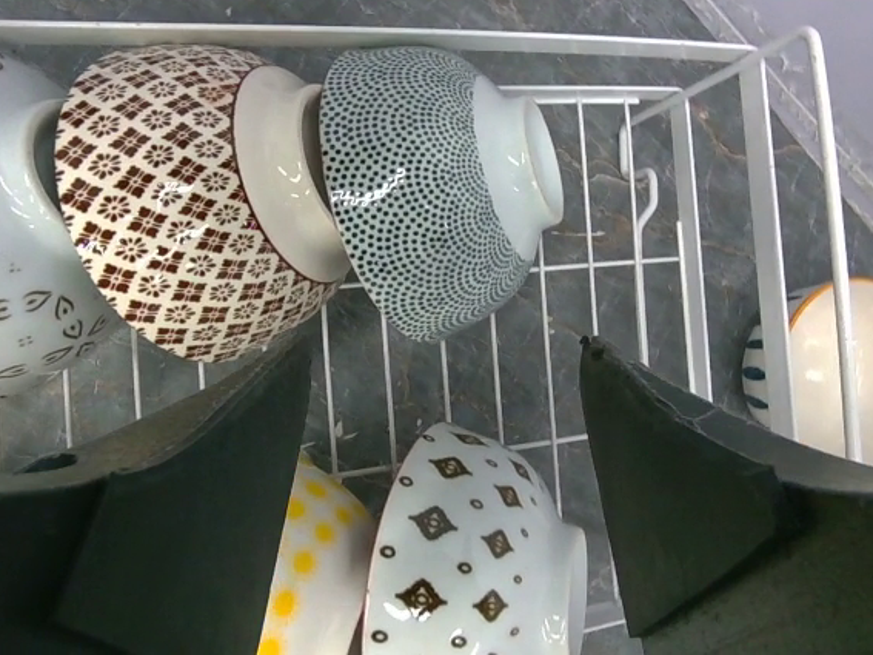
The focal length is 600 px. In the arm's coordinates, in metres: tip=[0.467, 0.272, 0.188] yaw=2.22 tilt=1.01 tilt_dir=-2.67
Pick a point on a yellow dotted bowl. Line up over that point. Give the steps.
Yellow dotted bowl: pixel (325, 543)
Going straight down, the gripper lands at: (356, 349)
Offset right in the image ≈ -0.023 m
Offset up in the image ≈ -0.060 m
Image right, in the arm's axes = (cos(yaw), sin(yaw)) = (cos(2.22), sin(2.22)) = (-0.605, 0.797)
Image up, in the arm's axes = (-sin(yaw), cos(yaw)) = (-0.797, -0.605)
Move = offset right · image right + offset up · image up = -0.023 · (-0.605, 0.797) + (-0.060) · (-0.797, -0.605) = (0.062, 0.018) m
Target = tip + move = (0.467, 0.272) + (0.062, 0.018) = (0.529, 0.290) m
Distance to move = √(0.062² + 0.018²) = 0.065 m
Already lined up (within 0.02 m)? 0.065 ≥ 0.02, so no
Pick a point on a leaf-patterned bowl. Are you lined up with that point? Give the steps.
Leaf-patterned bowl: pixel (31, 309)
Going straight down, the gripper lands at: (356, 349)
Offset right in the image ≈ -0.108 m
Offset up in the image ≈ 0.013 m
Image right, in the arm's axes = (cos(yaw), sin(yaw)) = (cos(2.22), sin(2.22)) = (-0.605, 0.797)
Image up, in the arm's axes = (-sin(yaw), cos(yaw)) = (-0.797, -0.605)
Move = offset right · image right + offset up · image up = -0.108 · (-0.605, 0.797) + 0.013 · (-0.797, -0.605) = (0.055, -0.094) m
Target = tip + move = (0.467, 0.272) + (0.055, -0.094) = (0.522, 0.178) m
Distance to move = √(0.055² + (-0.094)²) = 0.109 m
Lined up (within 0.02 m)? 0.109 ≥ 0.02, so no
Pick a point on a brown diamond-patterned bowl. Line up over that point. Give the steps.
Brown diamond-patterned bowl: pixel (199, 222)
Going straight down, the gripper lands at: (356, 349)
Offset right in the image ≈ -0.061 m
Offset up in the image ≈ 0.037 m
Image right, in the arm's axes = (cos(yaw), sin(yaw)) = (cos(2.22), sin(2.22)) = (-0.605, 0.797)
Image up, in the arm's axes = (-sin(yaw), cos(yaw)) = (-0.797, -0.605)
Move = offset right · image right + offset up · image up = -0.061 · (-0.605, 0.797) + 0.037 · (-0.797, -0.605) = (0.007, -0.071) m
Target = tip + move = (0.467, 0.272) + (0.007, -0.071) = (0.474, 0.201) m
Distance to move = √(0.007² + (-0.071)²) = 0.071 m
Already lined up (within 0.02 m)? 0.071 ≥ 0.02, so no
